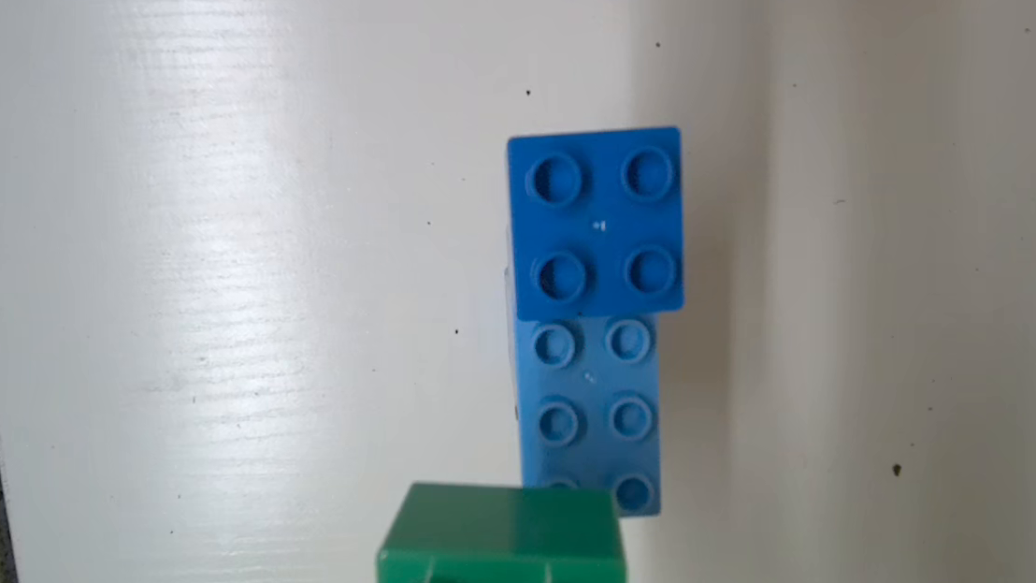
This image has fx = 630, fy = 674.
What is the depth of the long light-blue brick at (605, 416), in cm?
11.8
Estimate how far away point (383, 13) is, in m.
0.198
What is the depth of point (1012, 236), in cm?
21.4
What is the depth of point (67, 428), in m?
0.218
